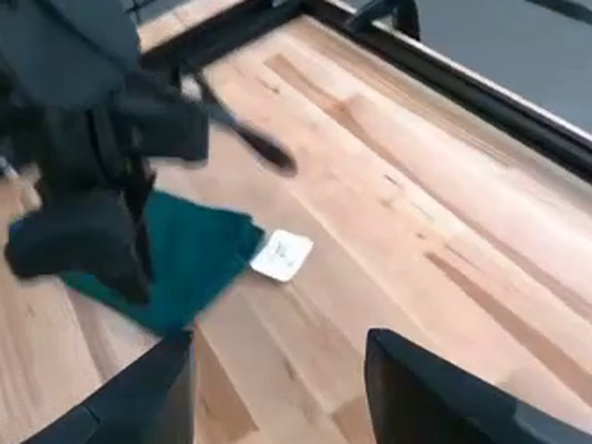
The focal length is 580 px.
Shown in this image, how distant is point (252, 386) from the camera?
413mm

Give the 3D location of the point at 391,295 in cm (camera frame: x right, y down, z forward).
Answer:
(7.1, 5.6, 44.6)

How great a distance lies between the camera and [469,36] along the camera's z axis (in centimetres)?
218.5

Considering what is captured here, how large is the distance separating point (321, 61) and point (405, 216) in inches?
10.42

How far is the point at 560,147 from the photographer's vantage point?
19.61 inches

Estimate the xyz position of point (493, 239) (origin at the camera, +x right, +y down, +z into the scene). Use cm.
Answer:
(15.0, 1.4, 46.4)

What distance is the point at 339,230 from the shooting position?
0.50m

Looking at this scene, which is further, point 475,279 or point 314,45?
point 314,45

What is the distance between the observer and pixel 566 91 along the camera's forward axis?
1880 millimetres

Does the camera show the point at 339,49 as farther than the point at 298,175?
Yes

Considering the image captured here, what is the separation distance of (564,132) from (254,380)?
1.075ft

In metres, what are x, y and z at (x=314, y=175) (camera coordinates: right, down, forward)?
(0.016, -0.043, 0.554)

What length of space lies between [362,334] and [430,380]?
13.81 inches

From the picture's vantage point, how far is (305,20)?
2.480ft

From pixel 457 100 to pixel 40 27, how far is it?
43.1 centimetres

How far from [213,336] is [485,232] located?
0.748 feet

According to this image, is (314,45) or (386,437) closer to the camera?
(386,437)

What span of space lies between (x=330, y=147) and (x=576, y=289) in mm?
254

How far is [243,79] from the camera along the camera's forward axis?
2.272ft

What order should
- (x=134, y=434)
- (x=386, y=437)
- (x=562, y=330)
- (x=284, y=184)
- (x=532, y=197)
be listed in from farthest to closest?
(x=284, y=184), (x=532, y=197), (x=562, y=330), (x=386, y=437), (x=134, y=434)

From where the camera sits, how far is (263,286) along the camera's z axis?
0.47 m

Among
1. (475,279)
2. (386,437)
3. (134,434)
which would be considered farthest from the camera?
(475,279)

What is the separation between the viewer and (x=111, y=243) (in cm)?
28.7
